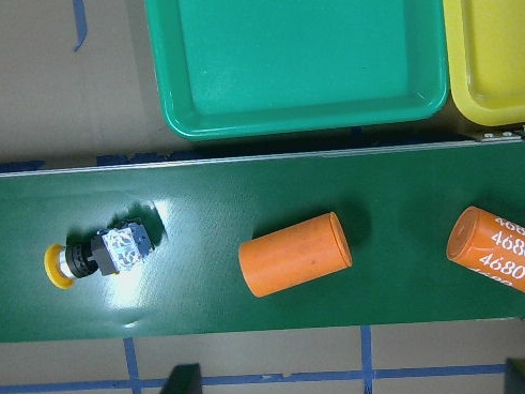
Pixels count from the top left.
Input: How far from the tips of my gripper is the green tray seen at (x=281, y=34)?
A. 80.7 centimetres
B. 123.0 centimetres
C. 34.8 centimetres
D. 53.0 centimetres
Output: C
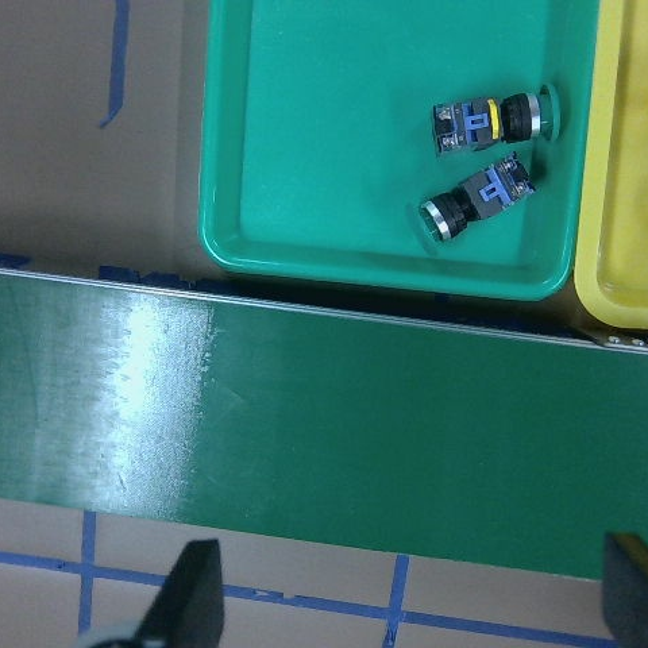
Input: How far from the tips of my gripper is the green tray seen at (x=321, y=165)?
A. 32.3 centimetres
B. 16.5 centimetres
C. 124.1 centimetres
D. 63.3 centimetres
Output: A
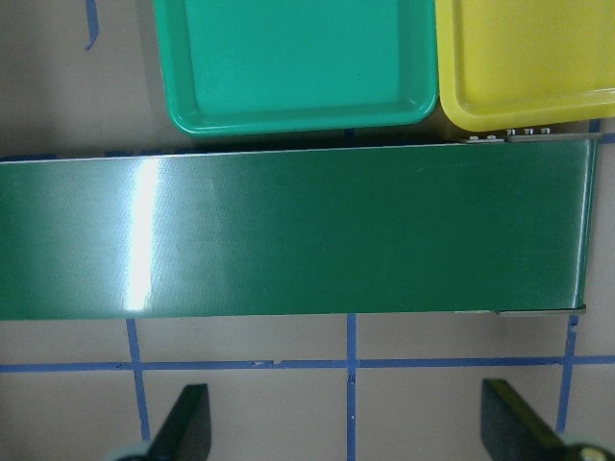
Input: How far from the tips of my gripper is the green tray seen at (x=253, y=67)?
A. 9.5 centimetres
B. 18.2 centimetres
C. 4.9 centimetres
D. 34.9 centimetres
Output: D
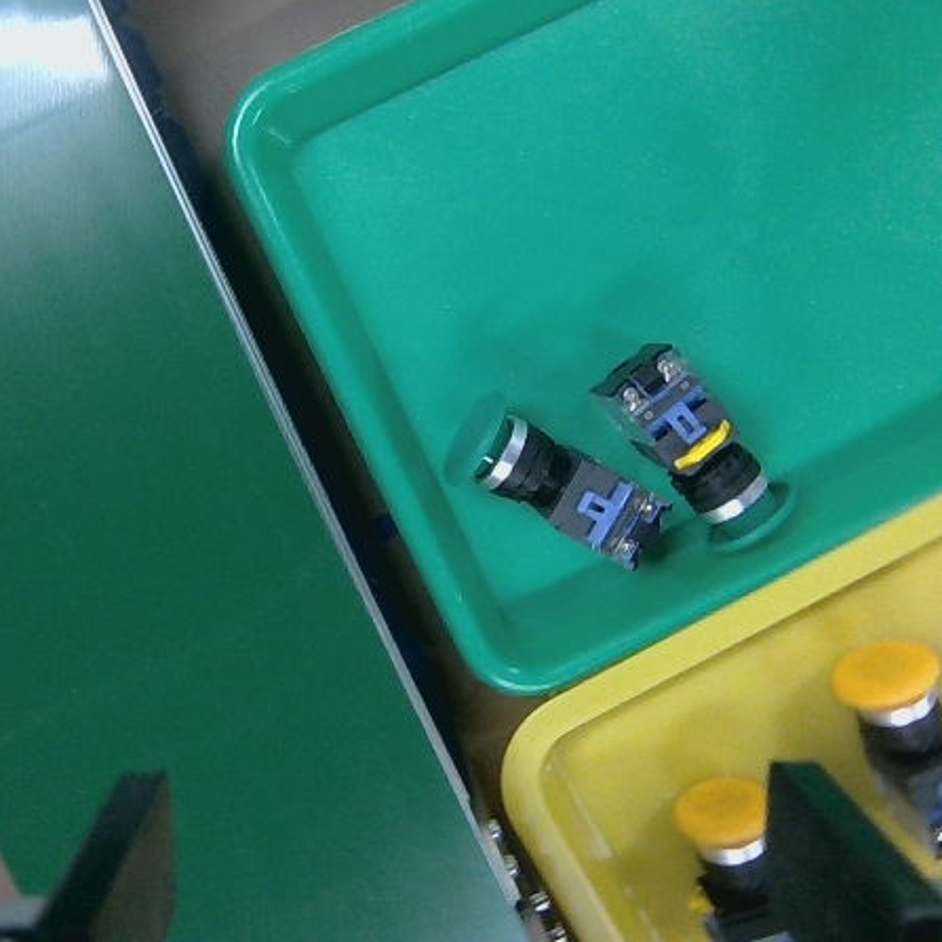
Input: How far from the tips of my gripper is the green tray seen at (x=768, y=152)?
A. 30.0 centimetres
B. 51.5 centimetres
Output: A
